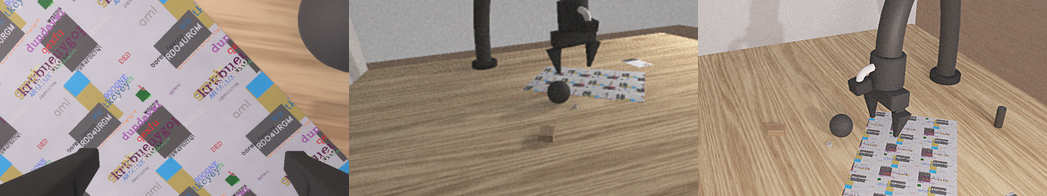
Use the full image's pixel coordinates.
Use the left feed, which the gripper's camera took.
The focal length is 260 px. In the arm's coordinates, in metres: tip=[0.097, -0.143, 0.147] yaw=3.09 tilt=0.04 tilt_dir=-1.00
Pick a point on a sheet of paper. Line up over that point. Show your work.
Sheet of paper: pixel (131, 82)
Going straight down, the gripper lands at: (193, 118)
Offset right in the picture ≈ -0.038 m
Offset up in the picture ≈ 0.021 m
Picture right, in the arm's axes = (cos(yaw), sin(yaw)) = (cos(3.09), sin(3.09)) = (-0.999, 0.052)
Picture up, in the arm's axes = (-sin(yaw), cos(yaw)) = (-0.052, -0.999)
Move = offset right × picture right + offset up × picture up = -0.038 × (-0.999, 0.052) + 0.021 × (-0.052, -0.999) = (0.037, -0.023) m
New position = tip + move = (0.097, -0.143) + (0.037, -0.023) = (0.134, -0.166) m
Distance to move = √(0.037² + (-0.023)²) = 0.044 m
Already lined up (within 0.02 m)? 0.044 ≥ 0.02, so no
